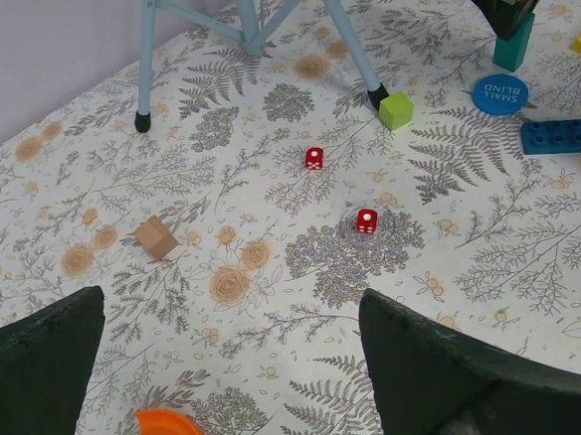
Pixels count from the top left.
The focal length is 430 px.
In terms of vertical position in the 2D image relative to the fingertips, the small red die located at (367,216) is further up.
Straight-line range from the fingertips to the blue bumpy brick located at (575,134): 16.4 in.
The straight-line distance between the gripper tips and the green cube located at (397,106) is 14.5 in.
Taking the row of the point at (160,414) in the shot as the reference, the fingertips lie above it.
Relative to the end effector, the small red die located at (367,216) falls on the right.
